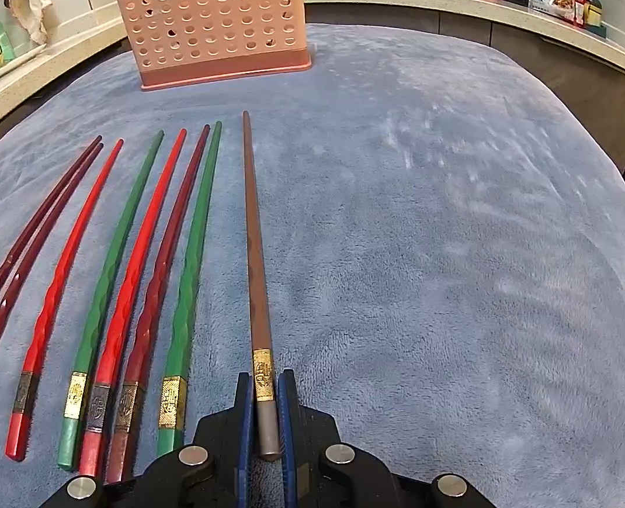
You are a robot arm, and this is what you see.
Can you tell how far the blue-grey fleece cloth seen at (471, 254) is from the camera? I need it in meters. Approximately 0.161 m
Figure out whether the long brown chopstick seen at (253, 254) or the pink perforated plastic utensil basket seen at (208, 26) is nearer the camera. The long brown chopstick
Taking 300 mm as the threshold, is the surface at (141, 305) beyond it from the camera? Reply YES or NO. NO
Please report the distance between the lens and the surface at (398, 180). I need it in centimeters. Approximately 19.9 cm
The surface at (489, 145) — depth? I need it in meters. Approximately 0.230 m
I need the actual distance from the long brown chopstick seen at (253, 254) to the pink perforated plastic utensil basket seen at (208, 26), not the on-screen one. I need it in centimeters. Approximately 26.7 cm
